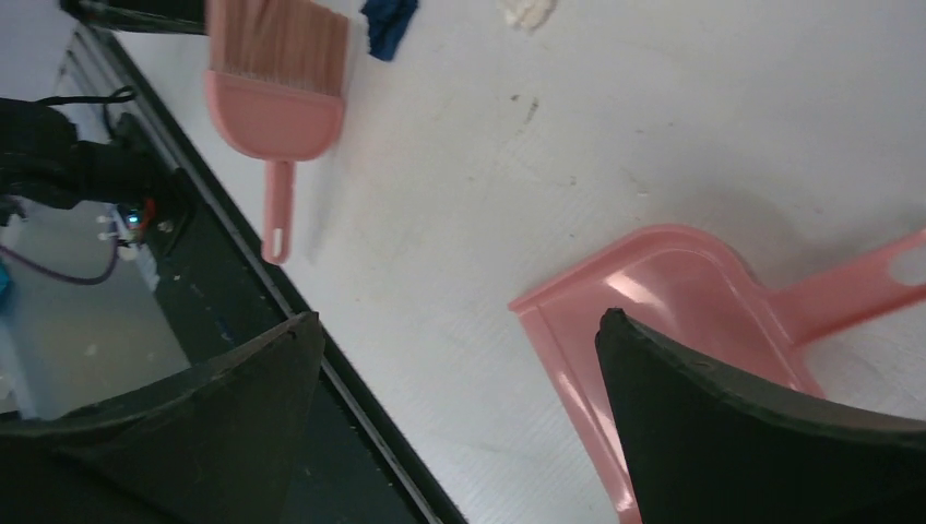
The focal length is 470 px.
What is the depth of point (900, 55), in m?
0.215
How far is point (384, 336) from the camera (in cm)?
35.7
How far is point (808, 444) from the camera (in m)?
0.058
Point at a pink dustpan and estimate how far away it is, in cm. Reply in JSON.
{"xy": [669, 275], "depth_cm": 25.7}
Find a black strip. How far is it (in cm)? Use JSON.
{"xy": [400, 442], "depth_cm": 35.3}
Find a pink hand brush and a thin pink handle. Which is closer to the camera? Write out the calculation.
Pink hand brush: pixel (277, 38), depth: about 31.6 cm
Thin pink handle: pixel (853, 294), depth: about 19.2 cm
Depths: 19.2 < 31.6
Closer to the camera: thin pink handle
